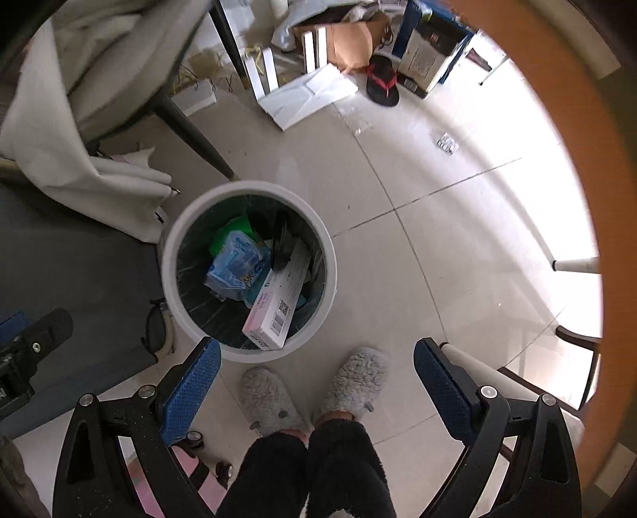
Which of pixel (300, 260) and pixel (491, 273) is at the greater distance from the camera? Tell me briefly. For pixel (300, 260) versus pixel (491, 273), the deeper object is pixel (491, 273).
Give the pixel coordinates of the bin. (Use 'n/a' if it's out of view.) (175, 275)
